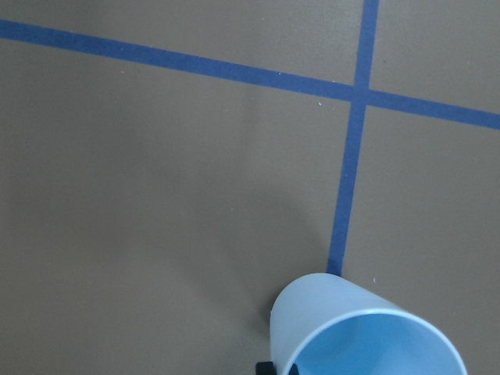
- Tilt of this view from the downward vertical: 7°
